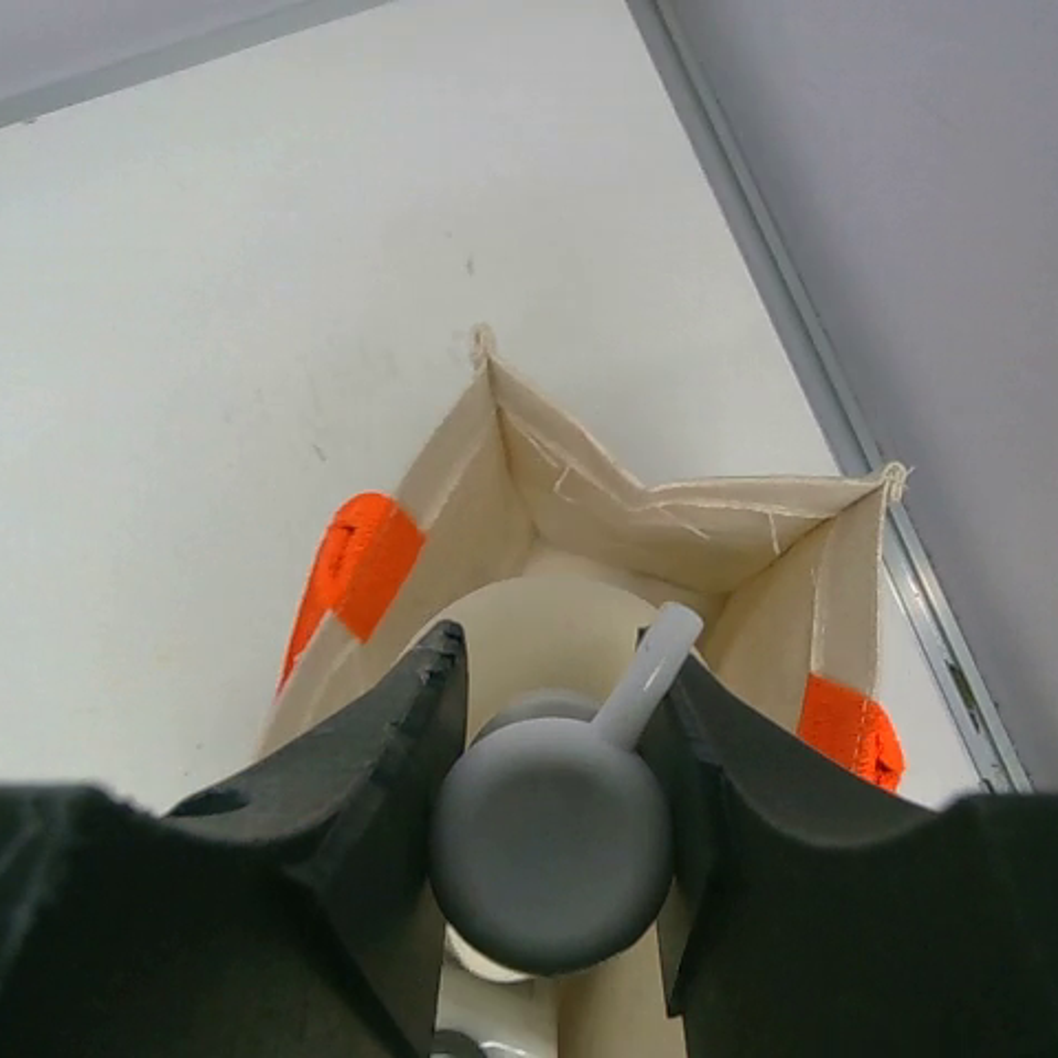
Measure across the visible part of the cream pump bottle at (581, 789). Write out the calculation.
Real size ≈ 2.6 cm
Edges: (449, 773), (664, 799)
Apparent size = sqrt((664 - 449)^2 + (799 - 773)^2) = 217 px
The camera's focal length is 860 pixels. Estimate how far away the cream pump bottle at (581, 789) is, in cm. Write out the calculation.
Distance from the camera = focal length * real size / apparent size = 860 * 2.6 / 217 = 10.3 cm
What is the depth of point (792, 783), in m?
0.078
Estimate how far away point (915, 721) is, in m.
0.499
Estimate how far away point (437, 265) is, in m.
0.542
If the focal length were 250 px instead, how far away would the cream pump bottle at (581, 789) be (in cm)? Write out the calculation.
Distance from the camera = focal length * real size / apparent size = 250 * 2.6 / 217 = 3.0 cm
